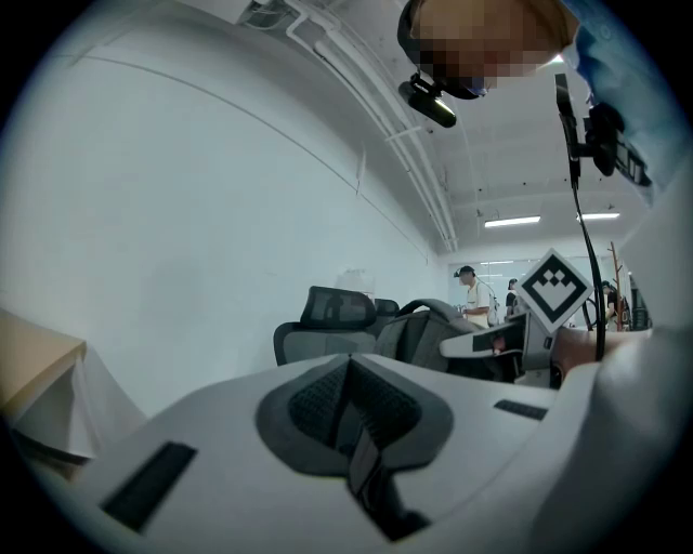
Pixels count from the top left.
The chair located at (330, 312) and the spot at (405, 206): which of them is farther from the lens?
The spot at (405, 206)
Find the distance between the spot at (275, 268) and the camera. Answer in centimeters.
Roughly 83.9 centimeters
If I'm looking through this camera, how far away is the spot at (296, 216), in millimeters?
Roughly 941 millimeters
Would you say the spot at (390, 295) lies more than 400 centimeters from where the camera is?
No
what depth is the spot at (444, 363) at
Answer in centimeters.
Roughly 18.8 centimeters
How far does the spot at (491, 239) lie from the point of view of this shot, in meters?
Roughly 3.115 meters
